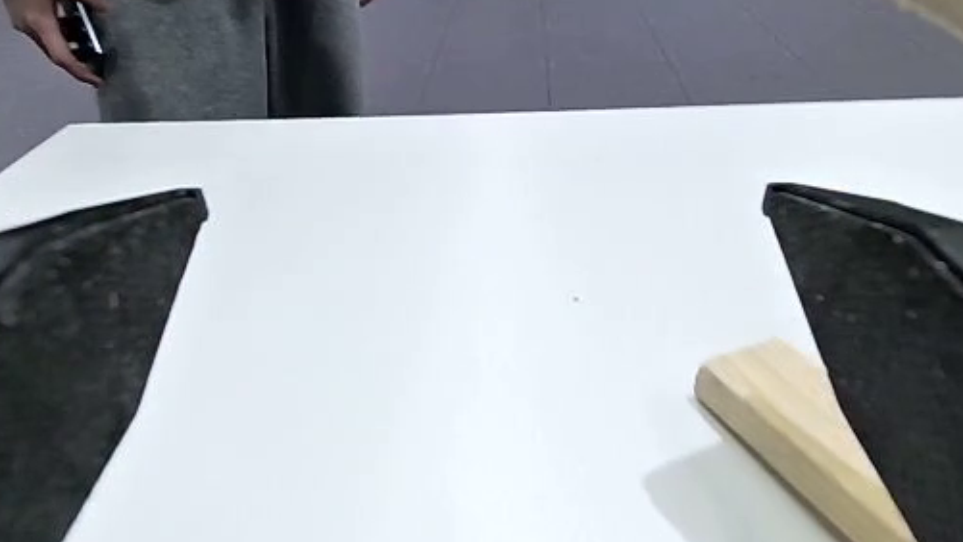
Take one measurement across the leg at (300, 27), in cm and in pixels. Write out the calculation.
Physical size ≈ 11.2 cm
Endpoints: (269, 28), (357, 26)
Size in pixels = sqrt((357 - 269)^2 + (28 - 26)^2) = 88 px
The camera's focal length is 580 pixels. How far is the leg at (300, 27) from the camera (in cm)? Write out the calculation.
Distance = focal length * physical size / size in pixels = 580 * 11.2 / 88 = 73.8 cm
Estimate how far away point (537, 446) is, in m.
0.24
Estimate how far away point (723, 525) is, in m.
0.20
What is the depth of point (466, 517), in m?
0.21
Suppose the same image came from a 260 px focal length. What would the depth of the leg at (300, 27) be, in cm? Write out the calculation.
Distance = focal length * physical size / size in pixels = 260 * 11.2 / 88 = 33.1 cm
